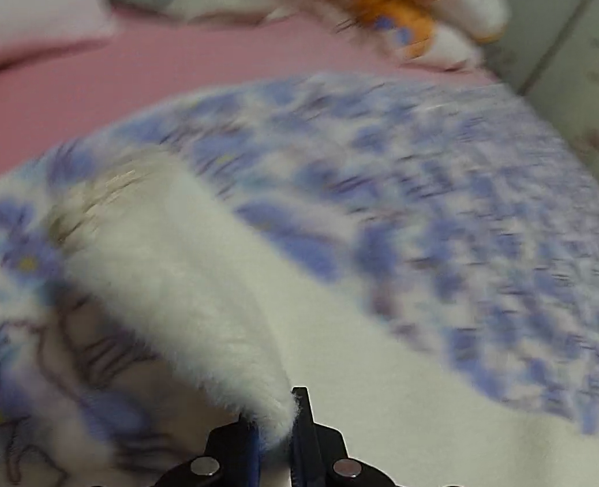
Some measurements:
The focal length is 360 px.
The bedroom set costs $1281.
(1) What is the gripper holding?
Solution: A fold of fuzzy white fabric
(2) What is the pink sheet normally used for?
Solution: It is normally used to cover a mattress.
(3) Please tell me the depth of the spot at (489, 418) as seen from the camera.
Solution: 8.5 inches
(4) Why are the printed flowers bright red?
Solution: The printed flowers aren't red; they are bluish-purple.
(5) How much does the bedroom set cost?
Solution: The bedroom set costs $1281.
(6) I want to know how far the spot at (337, 141) is from the camera.
Solution: 14.8 inches
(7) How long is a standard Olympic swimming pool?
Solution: A standard Olympic swimming pool is 50 metres long.
(8) Depth of the pink sheet near (68, 92) from the viewer?
Solution: 12.4 inches
